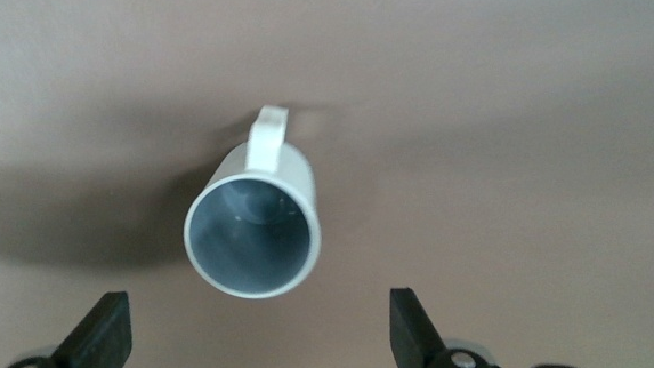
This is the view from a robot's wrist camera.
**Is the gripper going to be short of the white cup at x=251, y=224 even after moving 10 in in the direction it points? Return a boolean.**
false

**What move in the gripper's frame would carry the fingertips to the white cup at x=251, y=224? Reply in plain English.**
The TCP reaches the white cup at x=251, y=224 after a tool-frame translation of 0.7 in to the left, 1.1 in down and 6.7 in forward.

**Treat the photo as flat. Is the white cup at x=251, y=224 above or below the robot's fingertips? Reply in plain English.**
In the photo, the white cup at x=251, y=224 is above the robot's fingertips.

